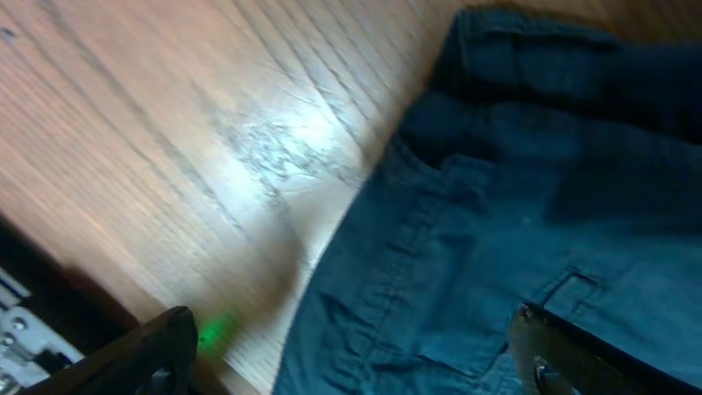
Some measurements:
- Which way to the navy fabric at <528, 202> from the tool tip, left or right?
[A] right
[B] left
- A
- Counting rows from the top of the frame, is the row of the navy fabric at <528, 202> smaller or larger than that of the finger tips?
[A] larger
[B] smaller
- B
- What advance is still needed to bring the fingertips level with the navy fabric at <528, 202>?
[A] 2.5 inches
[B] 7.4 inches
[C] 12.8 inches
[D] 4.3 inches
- A
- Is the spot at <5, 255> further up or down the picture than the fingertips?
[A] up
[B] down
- A
